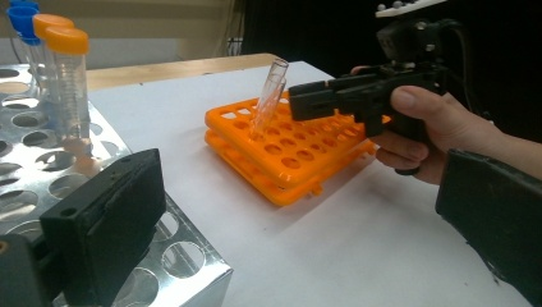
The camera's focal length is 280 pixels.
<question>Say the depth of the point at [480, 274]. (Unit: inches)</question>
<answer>About 10.5 in</answer>
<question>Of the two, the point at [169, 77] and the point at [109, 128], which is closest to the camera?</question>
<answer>The point at [109, 128]</answer>
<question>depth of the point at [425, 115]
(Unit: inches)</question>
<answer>About 9.3 in</answer>
